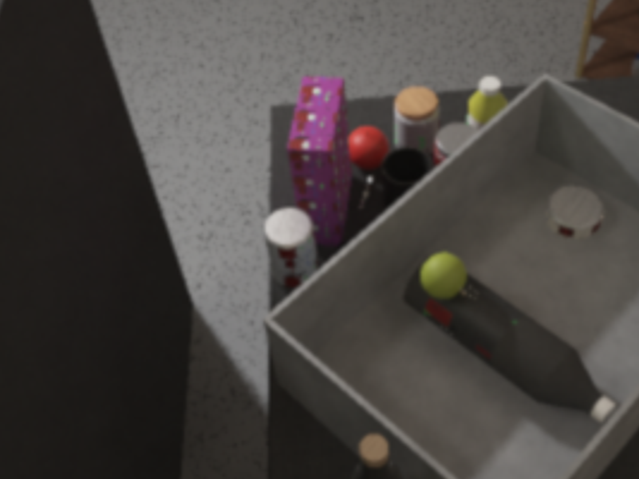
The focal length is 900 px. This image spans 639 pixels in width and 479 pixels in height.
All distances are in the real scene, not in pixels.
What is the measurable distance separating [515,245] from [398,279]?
191 mm

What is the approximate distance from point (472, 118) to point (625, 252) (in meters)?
0.31

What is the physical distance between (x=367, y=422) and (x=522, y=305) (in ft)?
1.18

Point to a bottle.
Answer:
(510,346)

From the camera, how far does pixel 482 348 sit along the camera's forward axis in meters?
1.25

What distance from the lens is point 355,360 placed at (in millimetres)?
1318

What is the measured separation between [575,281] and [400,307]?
0.26m

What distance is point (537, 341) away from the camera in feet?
3.98

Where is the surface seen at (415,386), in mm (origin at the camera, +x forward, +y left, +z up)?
(1286, -133, -204)

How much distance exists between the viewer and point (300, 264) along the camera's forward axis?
1356 mm

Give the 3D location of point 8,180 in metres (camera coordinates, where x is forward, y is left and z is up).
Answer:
(1.067, 0.372, 0.070)

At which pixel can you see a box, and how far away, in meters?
(321, 156), 1.277 meters

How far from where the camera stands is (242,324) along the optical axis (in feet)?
7.04

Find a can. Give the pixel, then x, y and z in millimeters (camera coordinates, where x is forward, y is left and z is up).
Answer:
[290,247], at (1319, 42, -12)

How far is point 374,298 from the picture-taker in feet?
4.52

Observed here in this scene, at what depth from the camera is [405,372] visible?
4.266 ft

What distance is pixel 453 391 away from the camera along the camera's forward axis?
4.190ft
